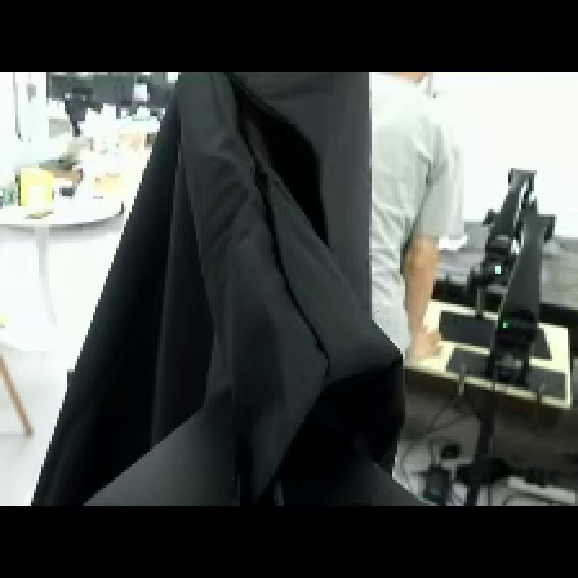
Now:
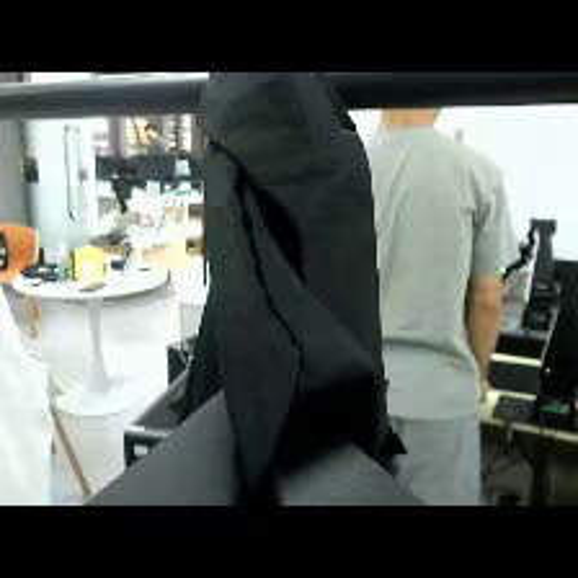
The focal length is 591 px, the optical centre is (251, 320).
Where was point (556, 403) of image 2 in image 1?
[509, 358]
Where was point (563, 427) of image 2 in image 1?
[515, 382]
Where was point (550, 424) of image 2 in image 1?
[502, 379]
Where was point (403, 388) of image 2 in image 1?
hidden
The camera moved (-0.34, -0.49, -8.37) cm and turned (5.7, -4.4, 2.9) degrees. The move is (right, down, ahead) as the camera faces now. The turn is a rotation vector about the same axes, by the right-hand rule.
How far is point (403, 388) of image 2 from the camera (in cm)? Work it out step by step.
In image 1: hidden, so can't triangulate
Depth ≈ 133.6 cm
